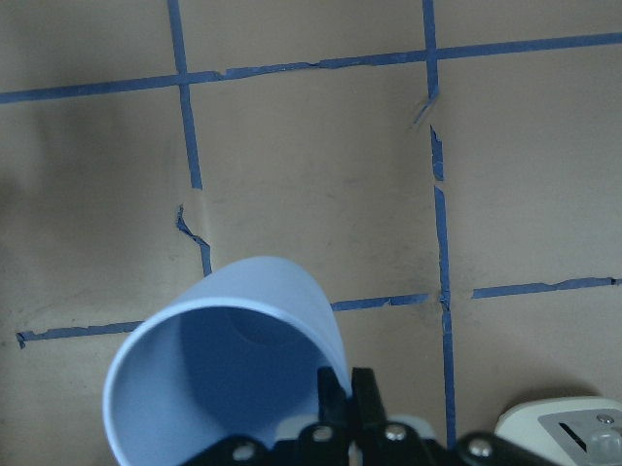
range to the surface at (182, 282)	45.6 cm.
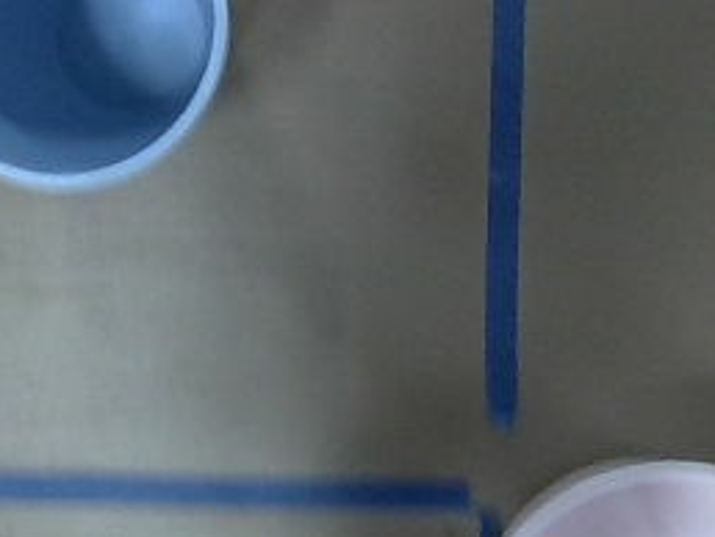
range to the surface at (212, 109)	40.0 cm.
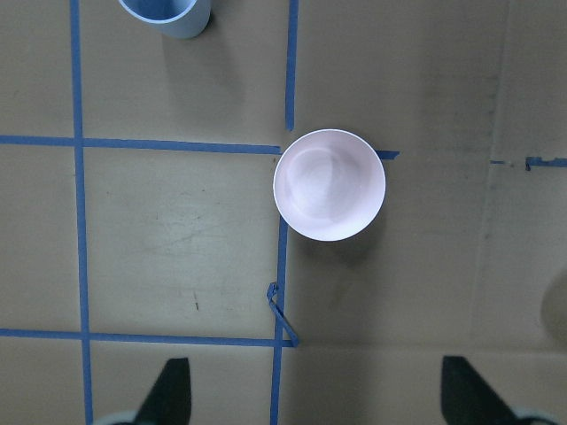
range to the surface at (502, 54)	45.6 cm.
